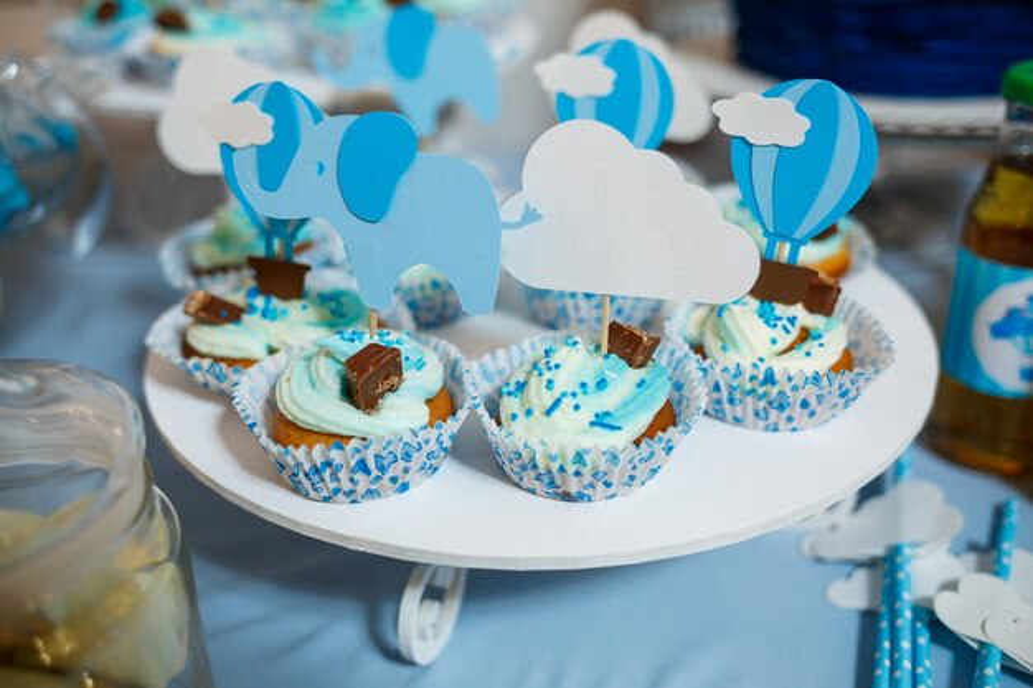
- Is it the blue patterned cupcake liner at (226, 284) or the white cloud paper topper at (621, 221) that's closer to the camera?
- the white cloud paper topper
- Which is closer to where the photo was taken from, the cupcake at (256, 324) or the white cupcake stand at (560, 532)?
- the white cupcake stand
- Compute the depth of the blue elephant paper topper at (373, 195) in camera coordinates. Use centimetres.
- about 47.2 cm
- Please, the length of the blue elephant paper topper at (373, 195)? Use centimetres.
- about 8.8 cm
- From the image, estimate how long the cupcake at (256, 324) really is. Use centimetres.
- about 8.4 cm
